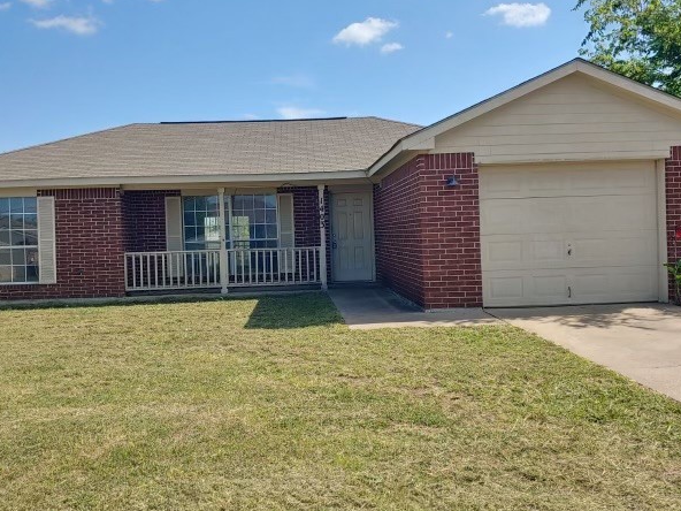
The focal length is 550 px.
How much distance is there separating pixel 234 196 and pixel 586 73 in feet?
26.6

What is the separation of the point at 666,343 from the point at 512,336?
166 centimetres

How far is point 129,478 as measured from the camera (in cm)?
326

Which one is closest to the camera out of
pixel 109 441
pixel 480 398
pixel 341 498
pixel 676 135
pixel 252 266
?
pixel 341 498

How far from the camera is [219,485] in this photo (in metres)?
3.19

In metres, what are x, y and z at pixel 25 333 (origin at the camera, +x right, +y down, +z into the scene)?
(-4.78, 1.18, 8.04)

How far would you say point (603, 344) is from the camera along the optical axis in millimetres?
6505

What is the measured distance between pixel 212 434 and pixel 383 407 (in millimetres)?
1391

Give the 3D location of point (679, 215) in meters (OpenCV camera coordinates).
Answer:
(5.44, -0.65, 9.13)

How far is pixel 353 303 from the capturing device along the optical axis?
1043cm

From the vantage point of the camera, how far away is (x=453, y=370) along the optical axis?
553cm

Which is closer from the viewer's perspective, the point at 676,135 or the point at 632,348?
the point at 632,348

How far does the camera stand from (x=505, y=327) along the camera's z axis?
7468 millimetres

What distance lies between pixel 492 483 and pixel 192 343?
15.5 ft

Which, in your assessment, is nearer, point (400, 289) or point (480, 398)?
point (480, 398)

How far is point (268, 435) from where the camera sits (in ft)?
12.8

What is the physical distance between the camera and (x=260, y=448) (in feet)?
12.1

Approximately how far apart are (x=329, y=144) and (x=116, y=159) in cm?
532

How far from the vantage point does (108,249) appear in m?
11.6

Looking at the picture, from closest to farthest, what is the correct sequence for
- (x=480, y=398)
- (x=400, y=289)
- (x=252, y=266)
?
(x=480, y=398)
(x=400, y=289)
(x=252, y=266)

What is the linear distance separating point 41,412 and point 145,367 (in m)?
1.45

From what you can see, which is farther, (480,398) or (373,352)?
(373,352)

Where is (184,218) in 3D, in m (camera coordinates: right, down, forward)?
(-3.87, -0.93, 13.30)
